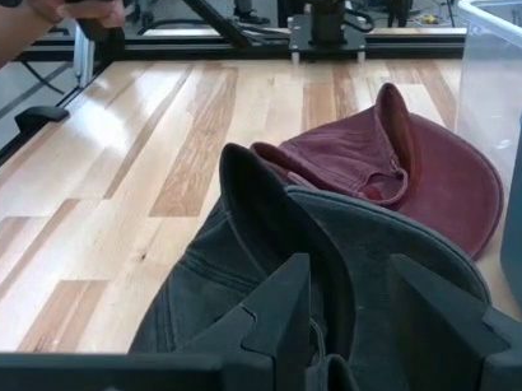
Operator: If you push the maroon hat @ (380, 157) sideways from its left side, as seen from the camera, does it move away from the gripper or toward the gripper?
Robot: Away from the gripper.
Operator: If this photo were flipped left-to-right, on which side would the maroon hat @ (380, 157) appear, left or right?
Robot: Left.
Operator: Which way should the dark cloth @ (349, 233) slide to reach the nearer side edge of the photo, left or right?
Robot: Right.
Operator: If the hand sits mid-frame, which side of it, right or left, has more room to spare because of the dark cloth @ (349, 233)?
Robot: Left.
